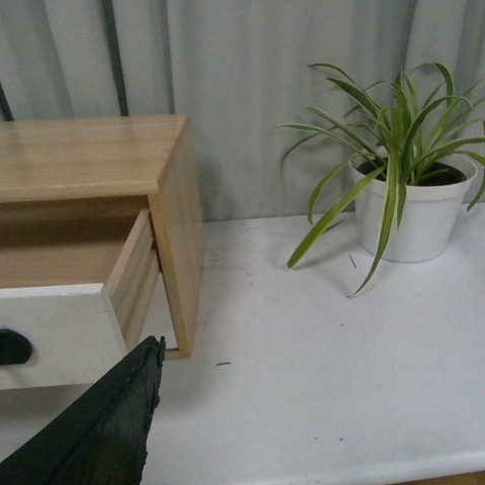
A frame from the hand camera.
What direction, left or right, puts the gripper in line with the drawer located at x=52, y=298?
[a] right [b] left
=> b
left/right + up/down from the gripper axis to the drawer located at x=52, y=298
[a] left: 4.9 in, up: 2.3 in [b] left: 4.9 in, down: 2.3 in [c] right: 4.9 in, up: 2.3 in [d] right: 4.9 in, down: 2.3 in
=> b
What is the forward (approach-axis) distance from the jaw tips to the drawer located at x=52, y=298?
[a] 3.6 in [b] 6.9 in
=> a
